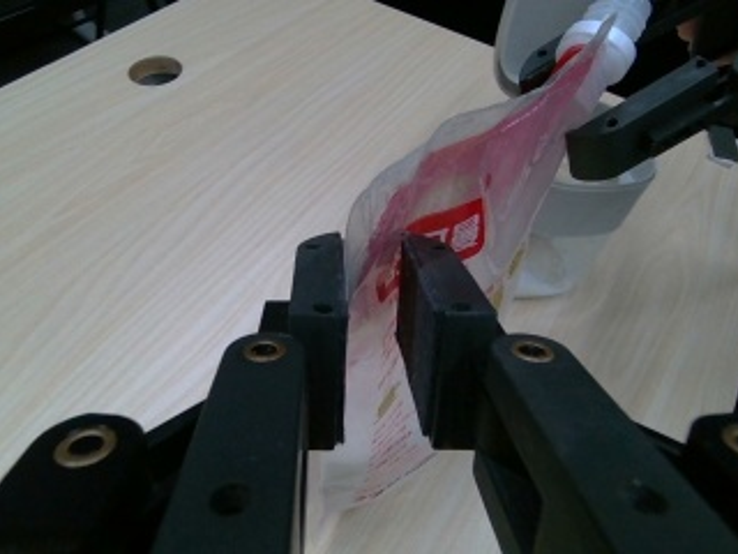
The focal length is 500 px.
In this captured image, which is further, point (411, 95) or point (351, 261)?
point (411, 95)

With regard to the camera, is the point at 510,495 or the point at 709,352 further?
the point at 709,352

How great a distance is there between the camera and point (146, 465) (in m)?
0.059

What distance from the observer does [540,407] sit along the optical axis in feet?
0.209

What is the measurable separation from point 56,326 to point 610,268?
0.366 metres

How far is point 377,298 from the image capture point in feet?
0.357

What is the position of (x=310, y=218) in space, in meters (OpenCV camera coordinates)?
(-0.043, -0.043, 0.360)

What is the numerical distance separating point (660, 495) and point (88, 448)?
0.207 feet

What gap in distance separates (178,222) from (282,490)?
0.327 meters

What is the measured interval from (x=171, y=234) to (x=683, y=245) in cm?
37.0

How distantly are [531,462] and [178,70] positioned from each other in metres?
0.500

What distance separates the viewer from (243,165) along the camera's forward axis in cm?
38.5

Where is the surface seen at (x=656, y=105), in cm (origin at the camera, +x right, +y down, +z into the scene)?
(7.9, -4.8, 14.2)

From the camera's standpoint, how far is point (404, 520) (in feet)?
0.816

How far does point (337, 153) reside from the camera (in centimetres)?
40.4

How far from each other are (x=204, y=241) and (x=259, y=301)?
64mm

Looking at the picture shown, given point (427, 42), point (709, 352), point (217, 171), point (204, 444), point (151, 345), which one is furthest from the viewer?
point (427, 42)

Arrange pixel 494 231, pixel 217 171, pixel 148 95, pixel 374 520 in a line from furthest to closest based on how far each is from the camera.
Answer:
pixel 148 95 > pixel 217 171 > pixel 374 520 > pixel 494 231

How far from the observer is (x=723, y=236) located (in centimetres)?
38.9

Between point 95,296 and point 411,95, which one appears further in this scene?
point 411,95

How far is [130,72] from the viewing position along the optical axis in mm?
449

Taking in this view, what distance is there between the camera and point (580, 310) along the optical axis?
13.22 inches

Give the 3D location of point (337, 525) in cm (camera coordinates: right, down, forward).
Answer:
(-1.6, 12.2, 24.4)
